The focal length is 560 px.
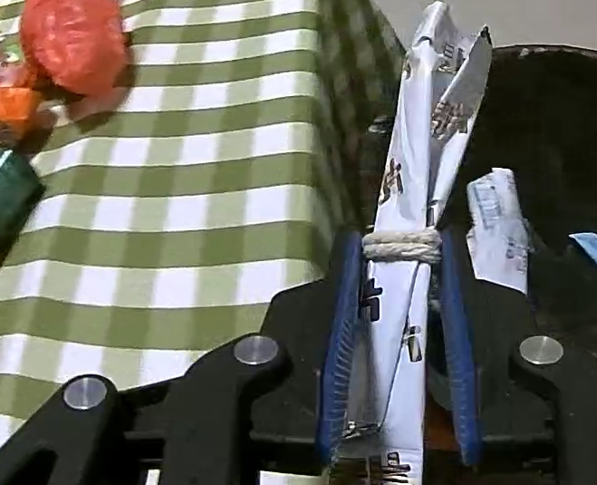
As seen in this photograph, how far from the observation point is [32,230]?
19.5 cm

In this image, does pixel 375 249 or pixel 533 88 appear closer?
pixel 375 249

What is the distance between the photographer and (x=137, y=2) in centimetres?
26.6

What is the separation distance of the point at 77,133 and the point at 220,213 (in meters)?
0.082

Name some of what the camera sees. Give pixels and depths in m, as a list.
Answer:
- table [185, 175]: 0.197 m

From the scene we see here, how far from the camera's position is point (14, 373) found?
163 mm

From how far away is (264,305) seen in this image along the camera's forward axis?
16.2 cm

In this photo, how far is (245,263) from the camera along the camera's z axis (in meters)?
0.172

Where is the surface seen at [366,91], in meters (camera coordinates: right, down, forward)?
(0.046, -0.104, 0.373)

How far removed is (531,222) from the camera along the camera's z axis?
364 mm

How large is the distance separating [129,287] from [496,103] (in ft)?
0.871

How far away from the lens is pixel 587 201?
356 millimetres

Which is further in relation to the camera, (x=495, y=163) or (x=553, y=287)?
(x=495, y=163)

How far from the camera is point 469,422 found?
0.072 metres

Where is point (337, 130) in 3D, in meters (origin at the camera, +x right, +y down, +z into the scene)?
(0.017, -0.048, 0.235)

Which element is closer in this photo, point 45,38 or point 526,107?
point 45,38

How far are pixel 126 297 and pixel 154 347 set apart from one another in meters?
0.021

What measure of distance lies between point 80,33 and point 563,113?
298mm
